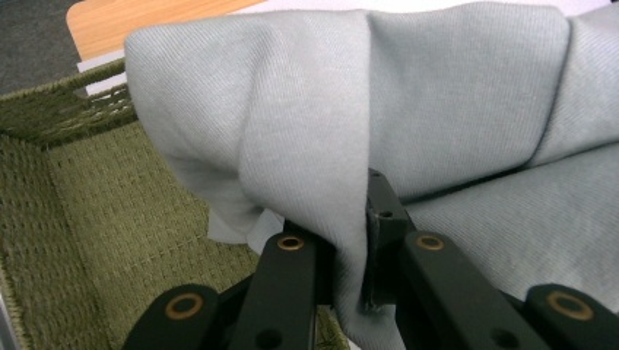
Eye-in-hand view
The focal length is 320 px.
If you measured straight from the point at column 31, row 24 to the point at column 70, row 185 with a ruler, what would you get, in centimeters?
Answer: About 104.8 cm.
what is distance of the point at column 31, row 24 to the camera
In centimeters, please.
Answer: Approximately 105.0 cm.
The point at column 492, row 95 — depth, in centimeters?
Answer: That's 12.2 cm.
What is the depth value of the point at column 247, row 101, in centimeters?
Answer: Around 8.7 cm.
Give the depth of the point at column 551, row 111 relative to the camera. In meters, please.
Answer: About 0.121 m from the camera.
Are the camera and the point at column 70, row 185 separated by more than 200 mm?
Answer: Yes
